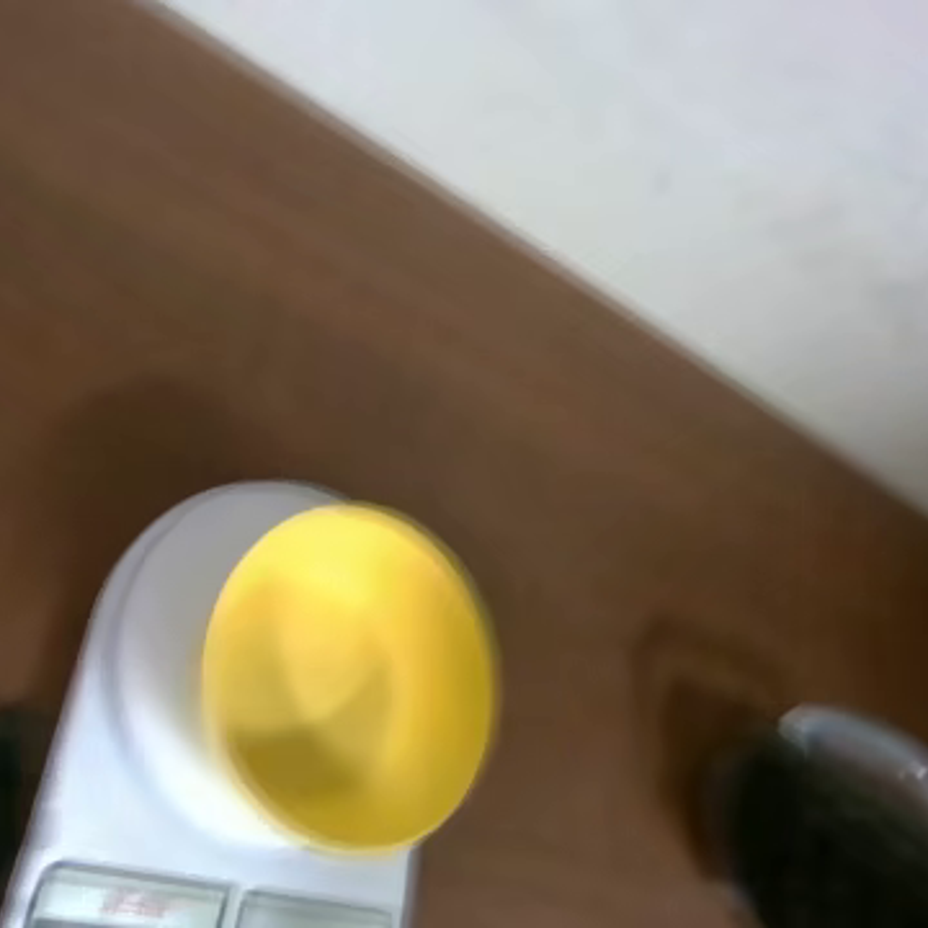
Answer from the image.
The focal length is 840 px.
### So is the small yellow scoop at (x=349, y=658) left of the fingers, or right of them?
left

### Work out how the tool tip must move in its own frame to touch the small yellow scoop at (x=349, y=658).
left: 17 mm, down: 149 mm, forward: 201 mm

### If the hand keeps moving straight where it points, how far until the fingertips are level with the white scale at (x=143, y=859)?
roughly 128 mm

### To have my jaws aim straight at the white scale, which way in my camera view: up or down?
down

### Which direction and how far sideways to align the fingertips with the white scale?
left: 86 mm

